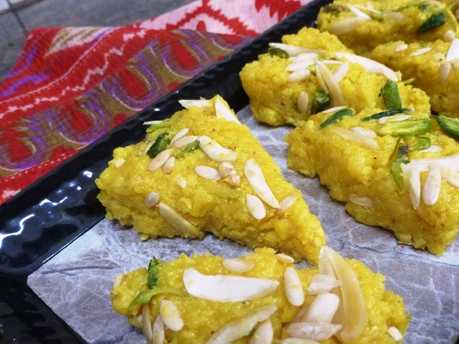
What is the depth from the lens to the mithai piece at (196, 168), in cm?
13.9
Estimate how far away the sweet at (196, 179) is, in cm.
13.9
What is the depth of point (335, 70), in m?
0.165
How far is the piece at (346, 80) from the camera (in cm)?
17.6
